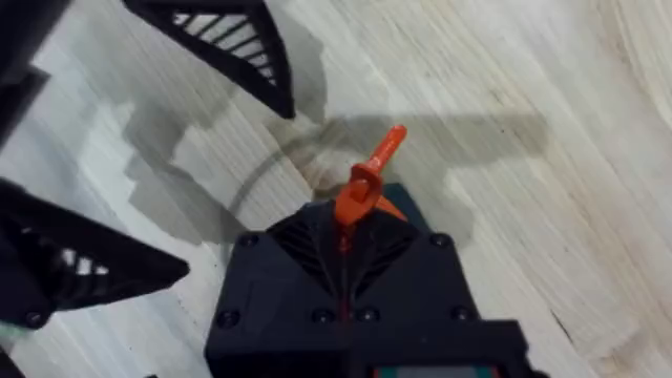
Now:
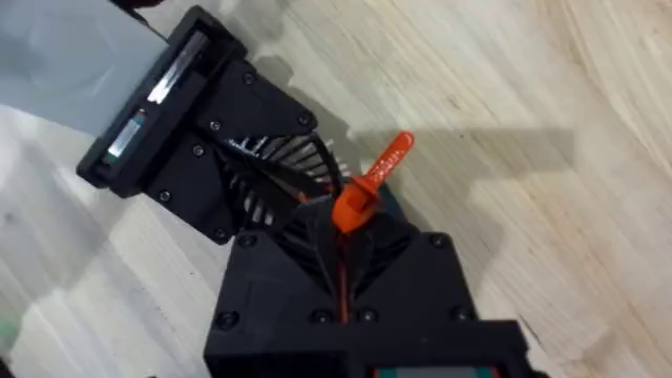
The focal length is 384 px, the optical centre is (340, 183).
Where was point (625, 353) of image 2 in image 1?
[653, 350]
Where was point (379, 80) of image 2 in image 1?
[420, 70]
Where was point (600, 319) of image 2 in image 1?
[630, 318]
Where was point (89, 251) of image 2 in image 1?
hidden
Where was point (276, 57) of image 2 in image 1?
[312, 41]
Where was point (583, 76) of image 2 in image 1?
[629, 74]
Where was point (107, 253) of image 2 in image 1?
hidden
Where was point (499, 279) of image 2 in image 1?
[533, 277]
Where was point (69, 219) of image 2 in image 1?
[82, 207]
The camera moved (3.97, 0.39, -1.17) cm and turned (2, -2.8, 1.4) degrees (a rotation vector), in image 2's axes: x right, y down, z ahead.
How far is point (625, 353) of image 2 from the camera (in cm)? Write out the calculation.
Match in image 1: (653, 350)
Lens distortion: small
With the camera's turn undone = (653, 350) rotated by (-2, 2.8, -1.4) degrees = (696, 365)
Shift in x = 696 - 625 = 71 px
Pixels from centre = 696 - 340 = 356 px
Depth = (focal length × move right - pixels from centre × move ahead) / shift = (384 × 3.97 - 356 × (-1.17)) / 71 = (1524.48 - (-416.52)) / 71 = 1941 / 71 = 27.3 cm
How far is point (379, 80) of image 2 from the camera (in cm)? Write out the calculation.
Match in image 1: (420, 70)
Lens distortion: small
With the camera's turn undone = (420, 70) rotated by (-2, 2.8, -1.4) degrees = (436, 81)
Shift in x = 436 - 379 = 57 px
Pixels from centre = 436 - 340 = 96 px
Depth = (focal length × move right - pixels from centre × move ahead) / shift = (384 × 3.97 - 96 × (-1.17)) / 57 = (1524.48 - (-112.32)) / 57 = 1636.8 / 57 = 28.7 cm
